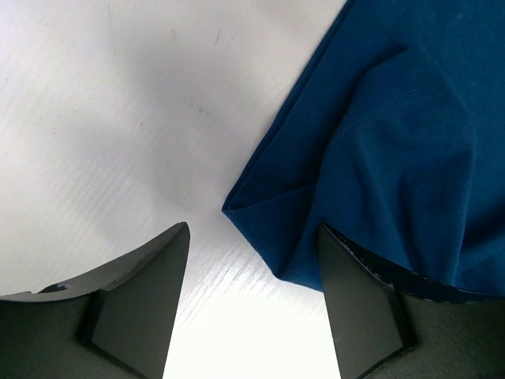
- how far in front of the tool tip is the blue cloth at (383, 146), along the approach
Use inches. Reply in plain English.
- The axial distance from the jaws to the blue cloth at (383, 146) is 1.3 in.
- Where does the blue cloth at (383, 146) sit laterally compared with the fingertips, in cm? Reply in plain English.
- The TCP must translate sideways to align with the blue cloth at (383, 146), by 6.5 cm to the right.
